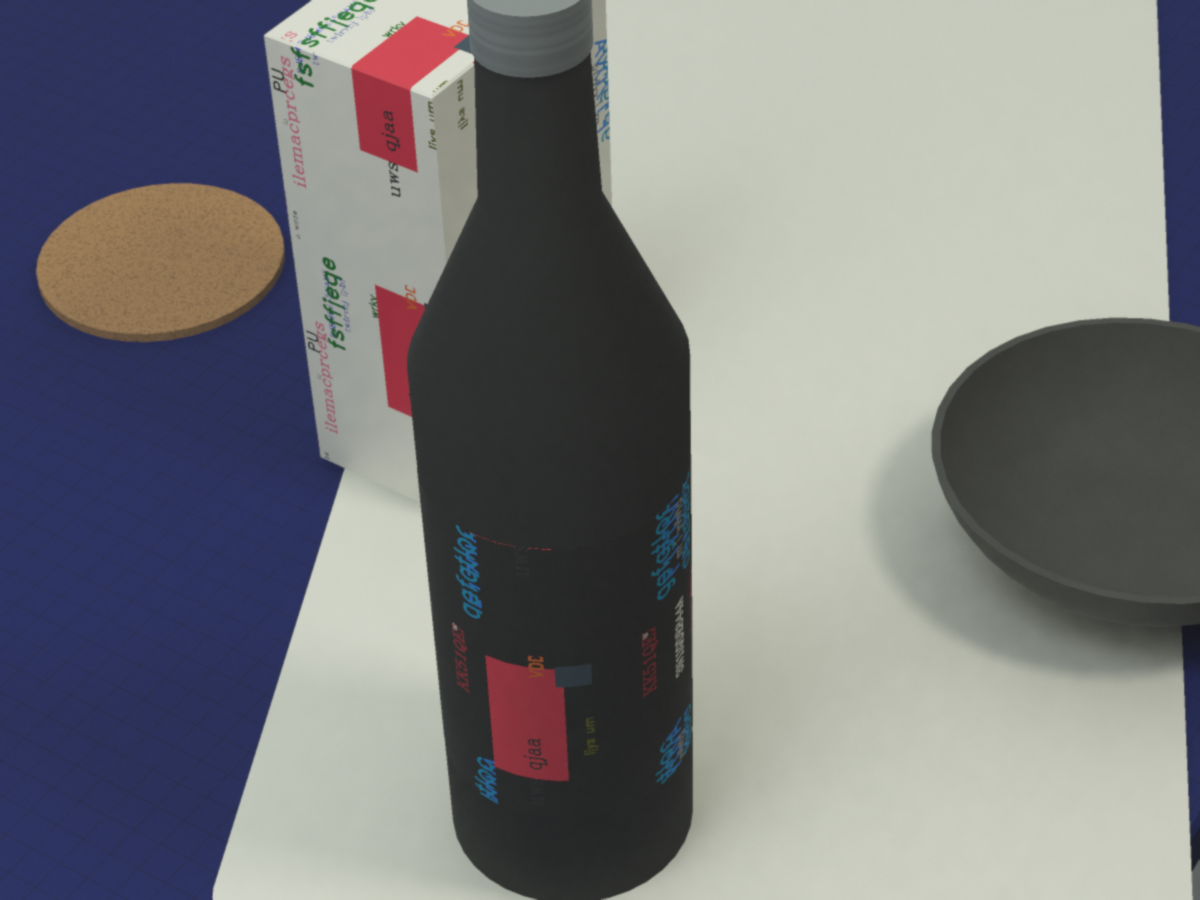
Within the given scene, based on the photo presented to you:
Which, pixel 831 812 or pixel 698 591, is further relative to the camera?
pixel 698 591

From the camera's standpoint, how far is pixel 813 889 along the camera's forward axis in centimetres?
79.1

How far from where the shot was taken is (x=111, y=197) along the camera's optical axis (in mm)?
1065

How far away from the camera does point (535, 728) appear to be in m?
0.738

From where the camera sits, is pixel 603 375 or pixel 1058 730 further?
pixel 1058 730

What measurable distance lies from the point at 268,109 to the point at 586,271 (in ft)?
1.620

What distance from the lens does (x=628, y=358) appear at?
2.185 feet

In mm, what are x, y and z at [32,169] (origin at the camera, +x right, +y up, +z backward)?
(-238, 118, -1088)

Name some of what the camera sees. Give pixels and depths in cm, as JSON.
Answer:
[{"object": "coaster", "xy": [160, 262], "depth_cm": 103.1}]

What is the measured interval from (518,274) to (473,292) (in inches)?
0.59

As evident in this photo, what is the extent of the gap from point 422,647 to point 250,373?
0.541 ft

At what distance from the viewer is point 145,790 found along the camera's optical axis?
831mm

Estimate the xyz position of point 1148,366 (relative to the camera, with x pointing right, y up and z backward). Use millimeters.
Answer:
(196, 30, -928)

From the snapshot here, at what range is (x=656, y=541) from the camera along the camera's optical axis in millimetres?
704

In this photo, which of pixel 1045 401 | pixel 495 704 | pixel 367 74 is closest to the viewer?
pixel 495 704

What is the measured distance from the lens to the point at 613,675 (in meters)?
0.727

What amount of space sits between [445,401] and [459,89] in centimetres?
16.6

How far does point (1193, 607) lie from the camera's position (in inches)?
32.36
